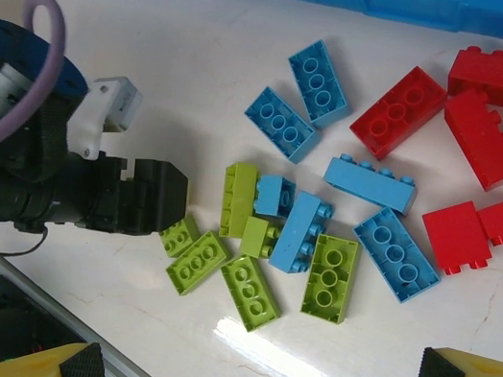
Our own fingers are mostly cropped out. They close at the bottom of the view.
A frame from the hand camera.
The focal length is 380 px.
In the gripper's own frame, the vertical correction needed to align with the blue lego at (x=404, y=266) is 7.2 cm down.
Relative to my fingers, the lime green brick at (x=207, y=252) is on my left.
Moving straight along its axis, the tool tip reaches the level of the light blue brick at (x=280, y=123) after 26.3 cm.
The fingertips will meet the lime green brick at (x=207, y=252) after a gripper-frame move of 4.9 cm to the left, 10.7 cm down and 23.6 cm forward.
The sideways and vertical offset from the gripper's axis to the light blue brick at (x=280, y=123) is 1.7 cm to the right and 0.7 cm up.
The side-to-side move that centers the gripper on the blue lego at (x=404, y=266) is 10.2 cm to the right.
